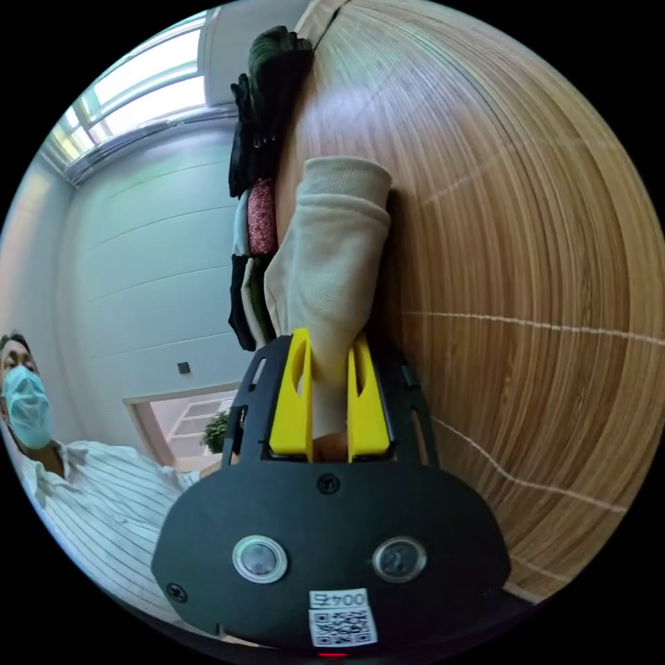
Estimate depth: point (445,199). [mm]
78 mm.
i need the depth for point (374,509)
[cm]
3.8 cm.
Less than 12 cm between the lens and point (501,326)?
Yep.
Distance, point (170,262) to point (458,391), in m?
1.975 m.
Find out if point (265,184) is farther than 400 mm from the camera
Yep.
